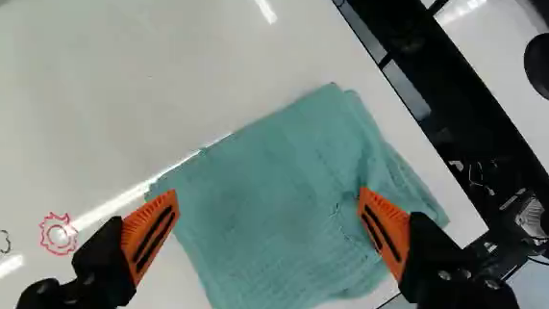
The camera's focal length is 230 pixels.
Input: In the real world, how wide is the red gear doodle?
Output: Approximately 0.043 m.
